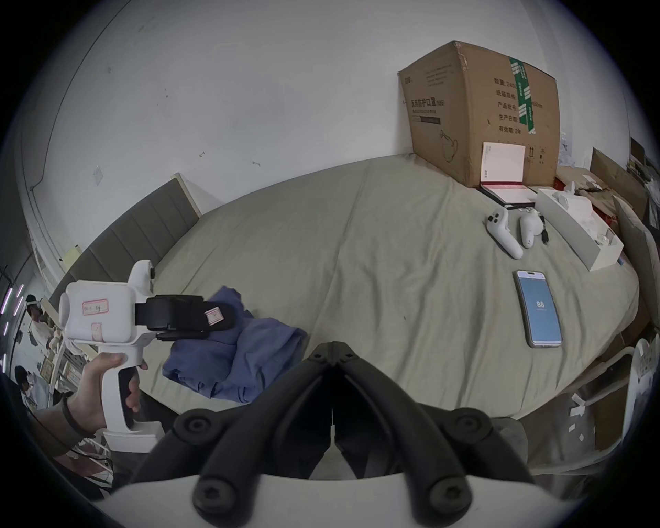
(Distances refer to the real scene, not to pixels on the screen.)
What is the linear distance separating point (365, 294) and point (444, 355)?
15.6cm

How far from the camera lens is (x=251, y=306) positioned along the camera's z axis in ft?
1.197

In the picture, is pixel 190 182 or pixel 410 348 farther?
pixel 190 182

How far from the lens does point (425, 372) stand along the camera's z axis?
0.198 meters

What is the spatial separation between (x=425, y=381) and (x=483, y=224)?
379 mm

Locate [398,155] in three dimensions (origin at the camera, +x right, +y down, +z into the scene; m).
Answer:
(0.380, -0.604, 0.939)

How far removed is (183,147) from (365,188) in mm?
1223

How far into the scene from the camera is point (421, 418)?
1.79 inches

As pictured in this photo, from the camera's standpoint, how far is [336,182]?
783 millimetres

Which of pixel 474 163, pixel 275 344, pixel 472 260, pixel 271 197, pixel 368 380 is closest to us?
pixel 368 380

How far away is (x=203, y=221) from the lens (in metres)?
1.034

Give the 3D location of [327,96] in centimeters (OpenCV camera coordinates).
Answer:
(-1.3, -88.4, 77.9)

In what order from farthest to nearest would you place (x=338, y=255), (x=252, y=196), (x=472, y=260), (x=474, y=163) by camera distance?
(x=252, y=196) > (x=474, y=163) > (x=338, y=255) > (x=472, y=260)

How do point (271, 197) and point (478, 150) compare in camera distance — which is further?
point (271, 197)

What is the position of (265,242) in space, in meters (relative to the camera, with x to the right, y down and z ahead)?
(-0.185, -0.063, 0.544)

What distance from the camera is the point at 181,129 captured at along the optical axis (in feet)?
2.656

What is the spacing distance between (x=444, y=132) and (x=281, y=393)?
84.4 centimetres

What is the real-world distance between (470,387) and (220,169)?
144.4 cm

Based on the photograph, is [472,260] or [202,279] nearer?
[472,260]

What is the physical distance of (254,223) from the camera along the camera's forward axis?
0.689 meters

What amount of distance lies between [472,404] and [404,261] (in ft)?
0.862

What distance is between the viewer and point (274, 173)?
3.513ft

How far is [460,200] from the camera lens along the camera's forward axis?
0.453 m
